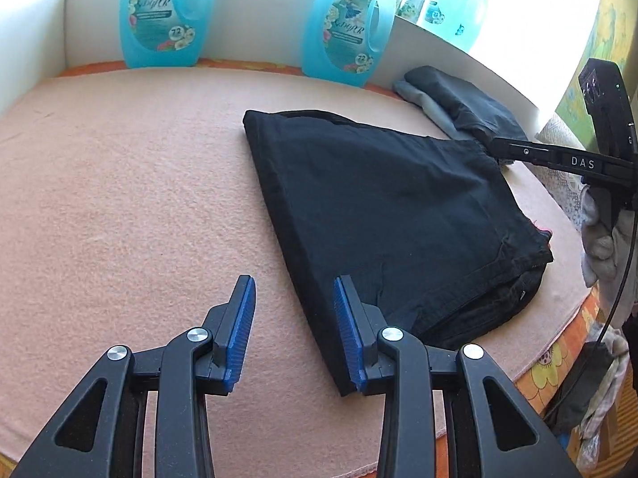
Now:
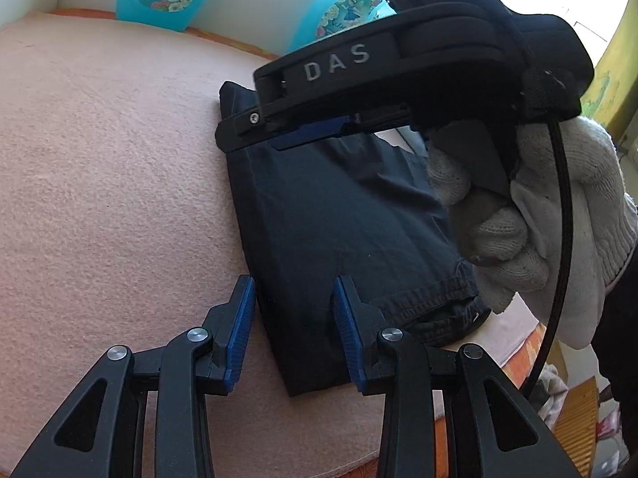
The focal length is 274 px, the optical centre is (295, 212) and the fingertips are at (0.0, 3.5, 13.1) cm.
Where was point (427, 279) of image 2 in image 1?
[469, 267]
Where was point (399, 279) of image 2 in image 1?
[440, 272]
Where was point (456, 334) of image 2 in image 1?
[502, 317]
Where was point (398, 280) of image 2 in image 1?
[440, 273]
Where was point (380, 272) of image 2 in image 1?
[421, 269]
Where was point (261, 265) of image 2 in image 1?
[306, 284]
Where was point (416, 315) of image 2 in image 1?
[459, 306]
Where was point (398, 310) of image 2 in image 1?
[440, 305]
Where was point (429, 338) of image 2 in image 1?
[473, 326]
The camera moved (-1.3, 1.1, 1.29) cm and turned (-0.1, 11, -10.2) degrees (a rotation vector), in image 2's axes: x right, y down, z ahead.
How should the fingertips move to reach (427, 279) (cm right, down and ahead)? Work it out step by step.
Same point in image 1: (469, 267)
Lens distortion: too large to triangulate
Depth by eye ≈ 19.3 cm
Right of the camera ≈ 10.3 cm
Down from the camera ≈ 5.2 cm
From the fingertips = (right, down, depth) - fingertips = (10.3, 5.2, 19.3) - (0.0, 3.5, 13.1) = (10.3, 1.7, 6.2) cm
Between the fingers? no
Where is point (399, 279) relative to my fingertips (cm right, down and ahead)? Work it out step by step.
Same point in image 1: (440, 272)
Lens distortion: too large to triangulate
Depth by eye ≈ 18.0 cm
Right of the camera ≈ 7.3 cm
Down from the camera ≈ 4.7 cm
From the fingertips = (right, down, depth) - fingertips = (7.3, 4.7, 18.0) - (0.0, 3.5, 13.1) = (7.3, 1.2, 4.9) cm
Between the fingers? no
